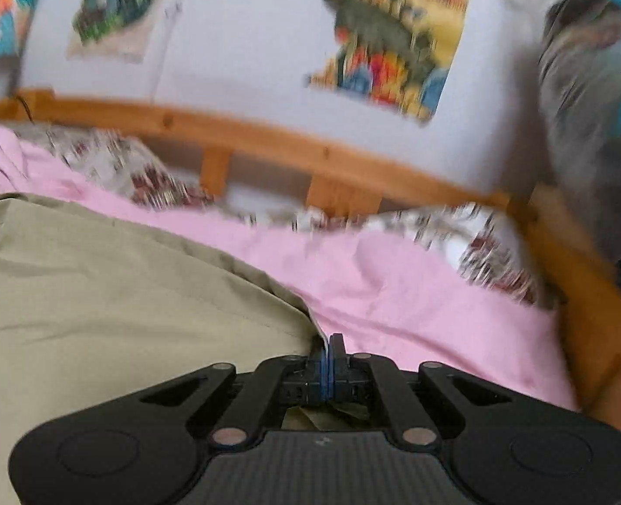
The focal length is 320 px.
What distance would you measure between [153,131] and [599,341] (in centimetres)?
73.0

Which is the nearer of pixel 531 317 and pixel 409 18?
pixel 531 317

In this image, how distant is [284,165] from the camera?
1.739ft

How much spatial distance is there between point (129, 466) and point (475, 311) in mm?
327

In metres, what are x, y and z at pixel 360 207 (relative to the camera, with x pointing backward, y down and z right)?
(-0.519, -0.073, 0.081)

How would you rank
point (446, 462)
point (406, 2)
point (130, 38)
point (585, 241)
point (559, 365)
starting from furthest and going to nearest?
point (130, 38), point (406, 2), point (585, 241), point (559, 365), point (446, 462)

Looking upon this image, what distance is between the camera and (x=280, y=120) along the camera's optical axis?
54.2 centimetres

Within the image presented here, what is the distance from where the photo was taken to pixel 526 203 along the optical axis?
1.541ft

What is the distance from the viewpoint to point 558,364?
0.27 meters

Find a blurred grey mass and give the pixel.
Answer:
(605, 106)

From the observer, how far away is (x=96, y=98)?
48.3cm

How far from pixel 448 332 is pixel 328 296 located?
12.8 cm

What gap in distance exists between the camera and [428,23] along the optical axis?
44.0cm

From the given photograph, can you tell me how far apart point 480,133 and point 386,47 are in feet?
0.76

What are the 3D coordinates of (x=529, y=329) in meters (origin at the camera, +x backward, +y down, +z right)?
(-0.293, 0.084, 0.243)

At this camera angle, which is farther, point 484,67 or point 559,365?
point 484,67

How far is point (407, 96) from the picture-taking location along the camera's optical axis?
0.50 m

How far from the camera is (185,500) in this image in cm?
3.8
